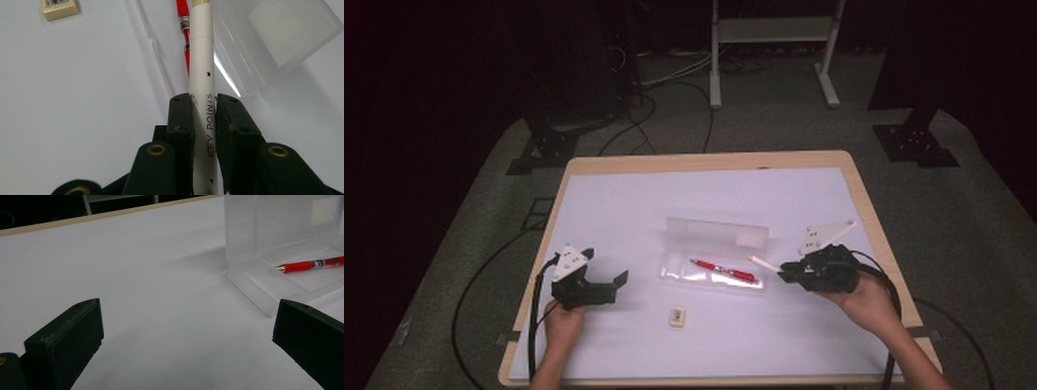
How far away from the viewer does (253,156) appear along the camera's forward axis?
69 millimetres

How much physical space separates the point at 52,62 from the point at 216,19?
0.551 ft

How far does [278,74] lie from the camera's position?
0.177 meters

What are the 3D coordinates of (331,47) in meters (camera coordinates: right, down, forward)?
(0.161, -0.050, 0.228)

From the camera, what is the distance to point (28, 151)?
18.9 centimetres

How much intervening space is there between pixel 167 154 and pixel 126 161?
0.129 metres

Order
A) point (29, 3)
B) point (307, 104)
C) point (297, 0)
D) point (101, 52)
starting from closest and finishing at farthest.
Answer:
point (297, 0), point (307, 104), point (101, 52), point (29, 3)

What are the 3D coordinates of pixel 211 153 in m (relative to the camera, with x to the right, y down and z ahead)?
(0.015, 0.021, 0.087)

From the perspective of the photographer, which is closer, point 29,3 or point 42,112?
point 42,112

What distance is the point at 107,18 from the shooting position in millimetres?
244

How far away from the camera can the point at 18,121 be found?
0.655 feet

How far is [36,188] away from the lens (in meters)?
0.178

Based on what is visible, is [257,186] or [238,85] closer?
[257,186]

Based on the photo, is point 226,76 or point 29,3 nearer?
point 226,76

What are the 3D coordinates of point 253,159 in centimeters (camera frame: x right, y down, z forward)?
(2.4, 1.9, 6.9)

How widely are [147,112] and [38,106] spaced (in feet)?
0.309

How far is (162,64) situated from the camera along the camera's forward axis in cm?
22.1

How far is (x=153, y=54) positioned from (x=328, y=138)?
17.1 cm

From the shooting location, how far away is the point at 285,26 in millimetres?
167

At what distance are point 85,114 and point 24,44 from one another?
10.1 cm

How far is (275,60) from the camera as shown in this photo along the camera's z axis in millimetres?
177

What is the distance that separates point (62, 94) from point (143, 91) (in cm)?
7.1

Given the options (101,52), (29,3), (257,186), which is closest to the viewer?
(257,186)
